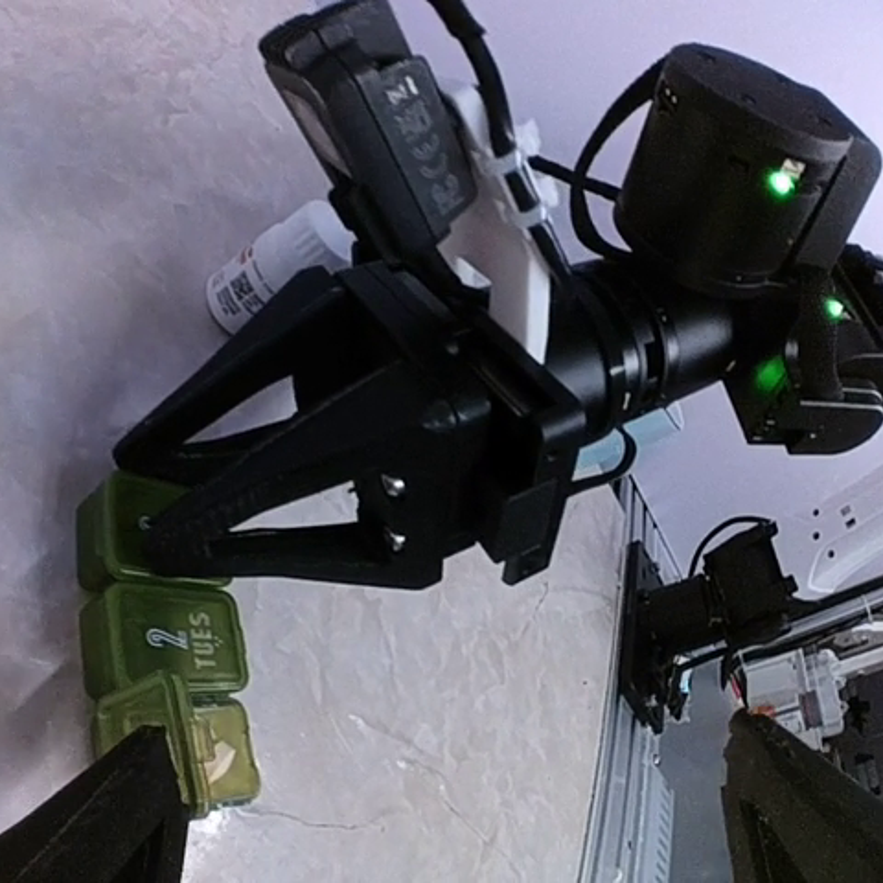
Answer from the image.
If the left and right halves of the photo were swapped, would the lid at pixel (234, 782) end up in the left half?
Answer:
no
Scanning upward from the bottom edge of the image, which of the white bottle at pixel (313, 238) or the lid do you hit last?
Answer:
the white bottle
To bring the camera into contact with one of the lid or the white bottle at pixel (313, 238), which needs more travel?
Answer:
the white bottle
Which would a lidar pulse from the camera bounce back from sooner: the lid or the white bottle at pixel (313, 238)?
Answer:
the lid
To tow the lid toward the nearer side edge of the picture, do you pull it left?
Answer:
yes
